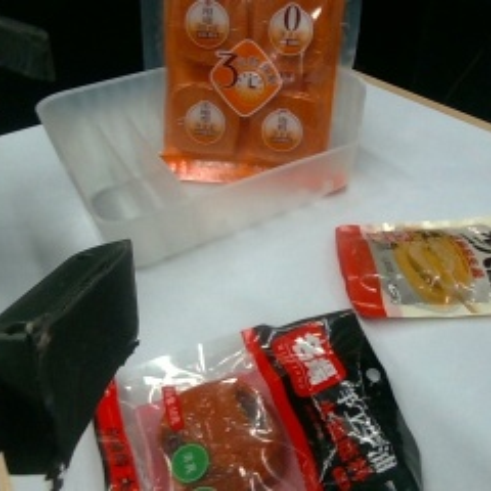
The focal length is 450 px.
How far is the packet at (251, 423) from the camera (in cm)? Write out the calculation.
Physical size ~ 13.4 cm
Endpoints: (131, 445), (393, 398)
Apparent size = sqrt((393 - 131)**2 + (445 - 398)**2) = 266 px
Distance from the camera = focal length * physical size / apparent size = 450 * 13.4 / 266 = 22.7 cm
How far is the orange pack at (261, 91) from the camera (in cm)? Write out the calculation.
Physical size ~ 14.1 cm
Endpoints: (168, 91), (332, 91)
Apparent size = 332 - 168 = 164 px
Distance from the camera = focal length * physical size / apparent size = 450 * 14.1 / 164 = 38.7 cm
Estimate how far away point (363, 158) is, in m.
0.439
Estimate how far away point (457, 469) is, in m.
0.217
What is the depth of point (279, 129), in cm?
38.5
